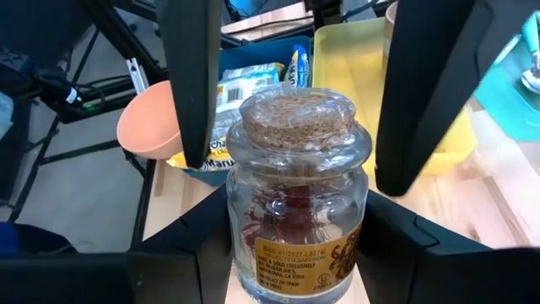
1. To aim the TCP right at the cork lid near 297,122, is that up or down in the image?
up
